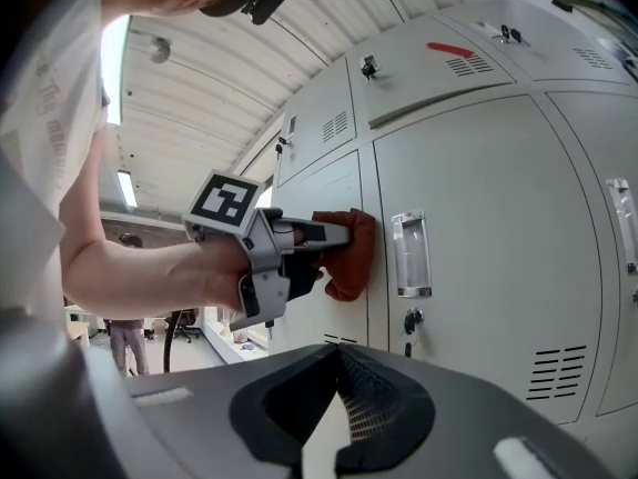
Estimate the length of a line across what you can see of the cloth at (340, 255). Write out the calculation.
Actual span ≈ 7.2 cm
Edge pixels: (319, 256), (375, 255)
Span in pixels = sqrt((375 - 319)^2 + (256 - 255)^2) = 56 px
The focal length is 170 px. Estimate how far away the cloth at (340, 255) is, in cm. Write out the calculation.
Distance from the camera = focal length * actual span / span in pixels = 170 * 7.2 / 56 = 21.9 cm
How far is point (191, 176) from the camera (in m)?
2.048
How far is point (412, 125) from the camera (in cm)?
20.5
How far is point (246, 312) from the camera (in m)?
0.149
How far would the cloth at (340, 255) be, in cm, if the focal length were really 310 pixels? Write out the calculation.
Distance from the camera = focal length * actual span / span in pixels = 310 * 7.2 / 56 = 39.9 cm
